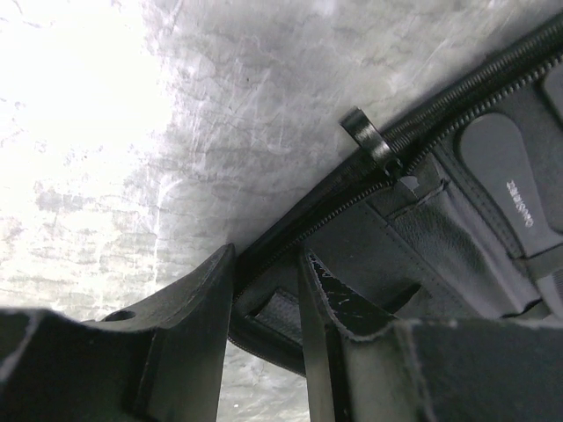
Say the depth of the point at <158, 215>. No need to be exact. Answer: Estimated at 14 cm.
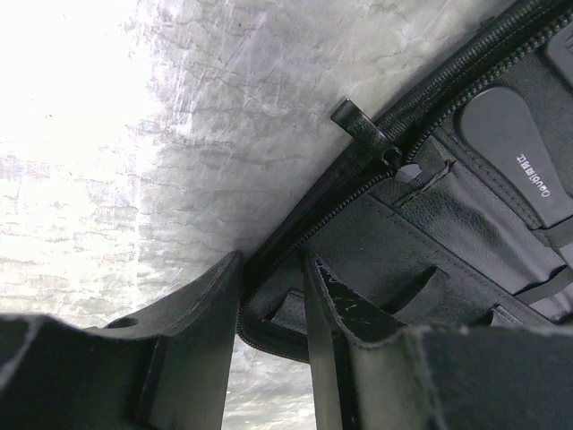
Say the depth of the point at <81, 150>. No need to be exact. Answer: Estimated at 11 cm.
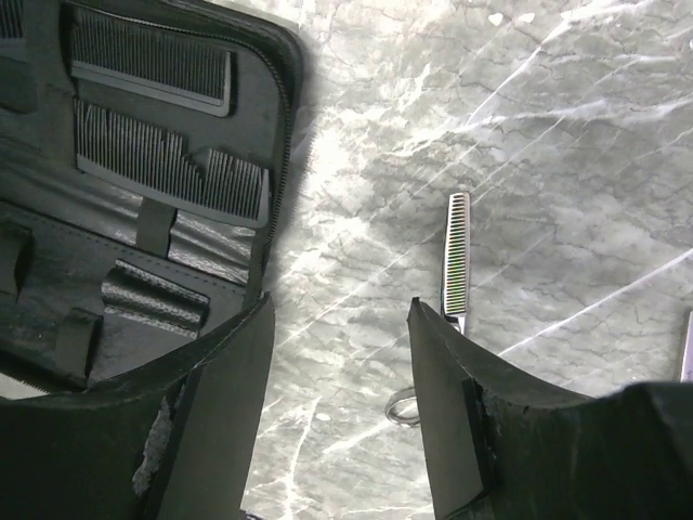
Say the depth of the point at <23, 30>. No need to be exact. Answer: Estimated at 18 cm.
